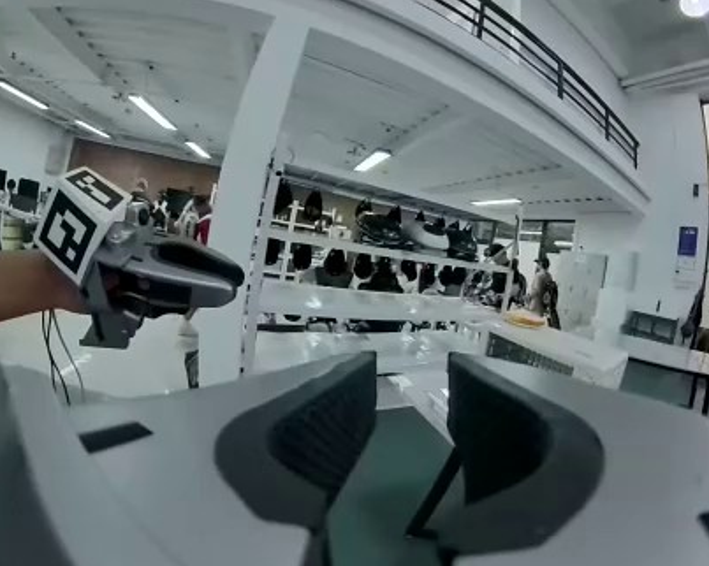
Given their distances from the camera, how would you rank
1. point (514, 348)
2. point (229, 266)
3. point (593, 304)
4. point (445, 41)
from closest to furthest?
1. point (229, 266)
2. point (514, 348)
3. point (445, 41)
4. point (593, 304)

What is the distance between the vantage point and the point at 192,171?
5.913 metres

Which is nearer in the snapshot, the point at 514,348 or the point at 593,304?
the point at 514,348

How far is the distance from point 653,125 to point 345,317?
5599mm

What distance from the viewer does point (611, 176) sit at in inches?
82.51

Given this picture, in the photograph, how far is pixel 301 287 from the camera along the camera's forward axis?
2.012m

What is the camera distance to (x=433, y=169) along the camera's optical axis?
4.032m

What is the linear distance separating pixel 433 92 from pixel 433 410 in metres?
1.914

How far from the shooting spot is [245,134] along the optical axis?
3.865ft

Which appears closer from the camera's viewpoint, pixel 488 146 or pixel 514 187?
pixel 488 146

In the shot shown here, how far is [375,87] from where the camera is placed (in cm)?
196.6

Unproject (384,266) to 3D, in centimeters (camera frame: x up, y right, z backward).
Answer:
(14.0, 25.4, -229.2)

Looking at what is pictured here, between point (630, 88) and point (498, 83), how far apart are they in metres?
4.070

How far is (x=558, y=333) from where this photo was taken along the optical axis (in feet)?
2.463

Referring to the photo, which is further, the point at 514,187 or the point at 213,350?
the point at 514,187

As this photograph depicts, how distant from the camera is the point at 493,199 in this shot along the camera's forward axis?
4335mm

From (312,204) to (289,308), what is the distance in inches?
34.68

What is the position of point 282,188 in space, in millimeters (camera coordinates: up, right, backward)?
(680, -558, -1913)

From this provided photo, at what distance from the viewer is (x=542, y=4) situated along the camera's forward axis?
166.3 cm

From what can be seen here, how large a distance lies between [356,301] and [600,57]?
5279 millimetres

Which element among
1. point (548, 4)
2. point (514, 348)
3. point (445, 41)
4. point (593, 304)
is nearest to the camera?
point (514, 348)

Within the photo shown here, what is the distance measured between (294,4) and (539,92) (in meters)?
1.982

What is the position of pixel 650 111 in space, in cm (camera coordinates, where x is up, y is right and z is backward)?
(267.7, 492.2, -209.3)
